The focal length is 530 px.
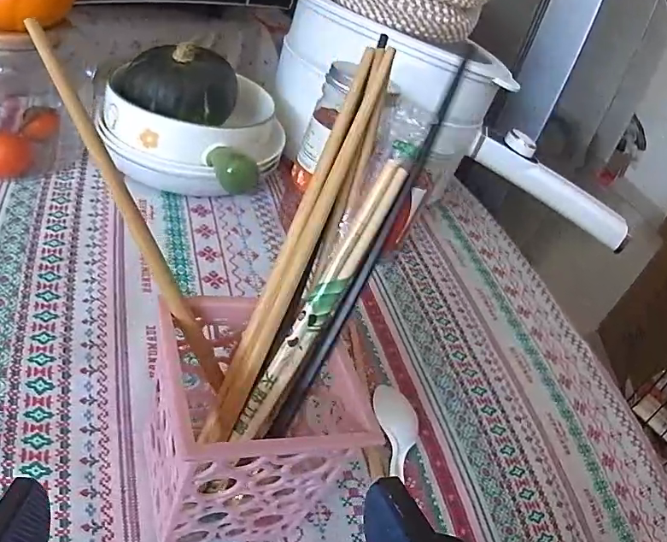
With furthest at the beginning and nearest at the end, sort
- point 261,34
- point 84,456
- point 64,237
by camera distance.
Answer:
1. point 261,34
2. point 64,237
3. point 84,456

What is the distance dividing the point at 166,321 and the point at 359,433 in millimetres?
85

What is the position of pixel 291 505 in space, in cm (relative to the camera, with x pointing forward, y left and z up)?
(21.7, 1.6, -10.4)

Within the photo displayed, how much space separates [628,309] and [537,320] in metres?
0.85

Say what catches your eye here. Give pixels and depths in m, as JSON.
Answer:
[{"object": "pink basket", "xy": [256, 448], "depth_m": 0.166}]

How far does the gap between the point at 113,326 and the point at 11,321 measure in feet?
0.21

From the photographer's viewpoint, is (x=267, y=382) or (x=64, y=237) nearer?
(x=267, y=382)

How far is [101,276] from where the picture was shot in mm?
329

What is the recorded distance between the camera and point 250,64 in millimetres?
708

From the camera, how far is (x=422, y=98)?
1.477 ft

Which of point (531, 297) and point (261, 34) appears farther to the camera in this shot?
point (261, 34)

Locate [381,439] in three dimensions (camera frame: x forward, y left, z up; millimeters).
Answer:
(187, -19, -61)

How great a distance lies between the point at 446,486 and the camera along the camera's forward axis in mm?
306

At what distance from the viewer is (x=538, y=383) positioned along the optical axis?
0.43 m

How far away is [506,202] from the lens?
29.62 inches

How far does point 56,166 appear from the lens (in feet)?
1.33

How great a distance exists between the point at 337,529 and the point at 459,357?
196 millimetres

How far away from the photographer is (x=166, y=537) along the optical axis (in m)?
0.20
